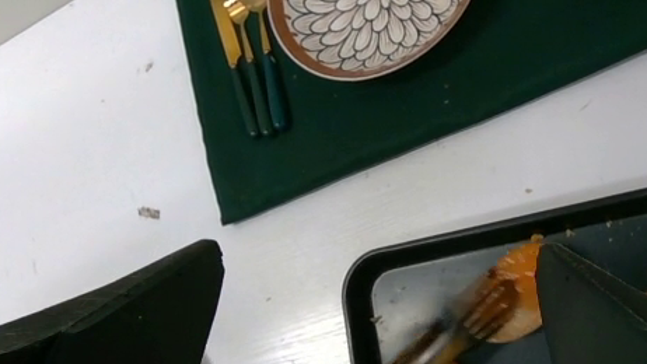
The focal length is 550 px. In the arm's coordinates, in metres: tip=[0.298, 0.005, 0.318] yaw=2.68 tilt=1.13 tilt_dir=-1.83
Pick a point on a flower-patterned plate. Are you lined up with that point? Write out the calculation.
Flower-patterned plate: pixel (349, 20)
Spot straight below the gripper: (543, 288)
Error right in the image ≈ -0.160 m
Error up in the image ≈ 0.245 m
Image right, in the arm's axes = (cos(yaw), sin(yaw)) = (cos(2.68), sin(2.68)) = (-0.895, 0.445)
Image up, in the arm's axes = (-sin(yaw), cos(yaw)) = (-0.445, -0.895)
Move = error right * image right + error up * image up = -0.160 * (-0.895, 0.445) + 0.245 * (-0.445, -0.895) = (0.034, -0.290) m
Goal = tip + move = (0.298, 0.005) + (0.034, -0.290) = (0.332, -0.285) m
Distance to move = sqrt(0.034^2 + (-0.290)^2) = 0.292 m
Lined up (within 0.02 m)? 0.292 >= 0.02, so no
